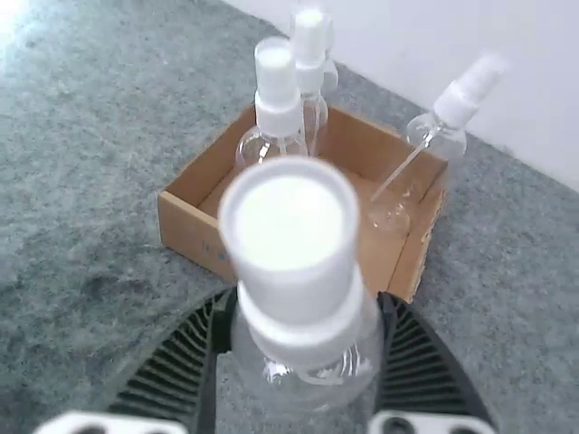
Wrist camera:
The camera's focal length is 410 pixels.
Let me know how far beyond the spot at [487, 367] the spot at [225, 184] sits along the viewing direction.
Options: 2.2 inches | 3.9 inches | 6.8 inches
2.2 inches

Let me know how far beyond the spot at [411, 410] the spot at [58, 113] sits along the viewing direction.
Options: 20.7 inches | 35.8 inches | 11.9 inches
11.9 inches

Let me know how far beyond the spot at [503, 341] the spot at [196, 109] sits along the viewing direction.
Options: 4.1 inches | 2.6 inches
4.1 inches

